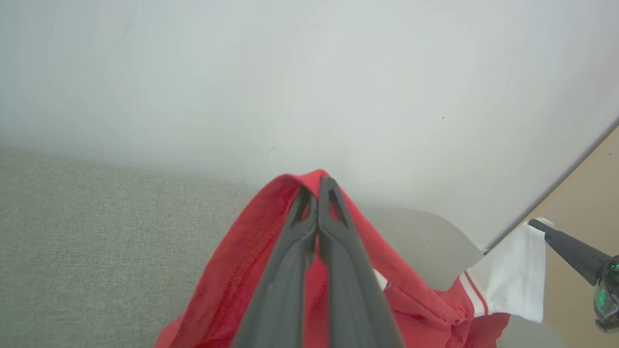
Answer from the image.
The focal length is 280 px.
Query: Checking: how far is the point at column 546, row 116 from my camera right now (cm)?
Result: 84cm
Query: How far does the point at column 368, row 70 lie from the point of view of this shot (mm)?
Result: 547mm
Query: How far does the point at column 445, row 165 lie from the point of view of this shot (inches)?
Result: 31in
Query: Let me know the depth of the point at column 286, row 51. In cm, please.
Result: 47cm
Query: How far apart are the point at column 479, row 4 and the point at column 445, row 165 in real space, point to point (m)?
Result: 0.41m
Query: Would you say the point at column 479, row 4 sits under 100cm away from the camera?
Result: yep
